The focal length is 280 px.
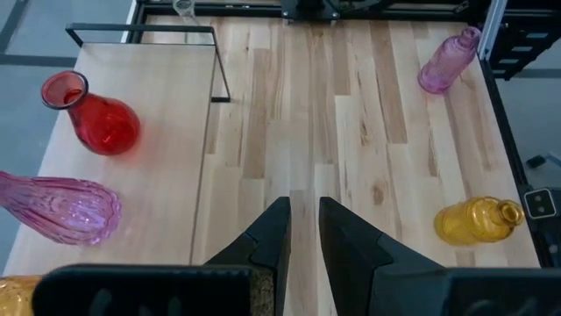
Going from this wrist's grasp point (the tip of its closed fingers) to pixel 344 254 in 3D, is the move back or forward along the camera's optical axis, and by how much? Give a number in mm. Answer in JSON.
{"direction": "back", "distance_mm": 34}

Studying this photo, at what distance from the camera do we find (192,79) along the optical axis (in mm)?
397

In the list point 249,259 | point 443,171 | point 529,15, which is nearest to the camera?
point 249,259

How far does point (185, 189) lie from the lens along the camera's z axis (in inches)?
13.34

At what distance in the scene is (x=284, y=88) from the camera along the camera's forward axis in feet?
1.866

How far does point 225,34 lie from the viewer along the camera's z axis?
0.617 meters

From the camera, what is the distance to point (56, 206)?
0.851 ft

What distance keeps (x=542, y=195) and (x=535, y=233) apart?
67mm

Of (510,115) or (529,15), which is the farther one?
(510,115)

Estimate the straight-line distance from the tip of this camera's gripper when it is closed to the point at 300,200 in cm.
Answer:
38.1

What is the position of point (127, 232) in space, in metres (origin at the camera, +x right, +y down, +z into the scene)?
(-0.175, 0.081, 0.318)

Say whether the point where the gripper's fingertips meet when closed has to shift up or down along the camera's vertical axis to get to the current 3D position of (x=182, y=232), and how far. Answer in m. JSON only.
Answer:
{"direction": "down", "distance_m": 0.062}

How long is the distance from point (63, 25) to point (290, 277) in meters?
2.096

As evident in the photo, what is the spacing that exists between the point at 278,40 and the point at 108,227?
486 mm

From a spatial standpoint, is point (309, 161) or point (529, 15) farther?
point (529, 15)

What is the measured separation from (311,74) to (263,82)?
0.331 ft

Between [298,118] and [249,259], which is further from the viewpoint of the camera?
[298,118]

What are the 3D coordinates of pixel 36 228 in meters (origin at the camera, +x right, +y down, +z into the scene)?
(-0.228, 0.063, 0.260)

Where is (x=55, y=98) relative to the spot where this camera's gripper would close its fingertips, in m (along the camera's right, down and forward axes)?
(-0.227, -0.078, 0.159)

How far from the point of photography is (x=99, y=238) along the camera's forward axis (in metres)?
0.308

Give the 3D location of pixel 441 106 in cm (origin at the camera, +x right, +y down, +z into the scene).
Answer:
(31.6, -10.7, 56.1)

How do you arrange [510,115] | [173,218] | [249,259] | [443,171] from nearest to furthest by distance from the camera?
[249,259] → [173,218] → [443,171] → [510,115]

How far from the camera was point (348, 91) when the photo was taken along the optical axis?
56.9cm

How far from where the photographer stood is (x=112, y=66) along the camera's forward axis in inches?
15.82

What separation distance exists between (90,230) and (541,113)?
2089mm

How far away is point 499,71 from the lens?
78.4 centimetres

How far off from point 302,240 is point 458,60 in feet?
1.359
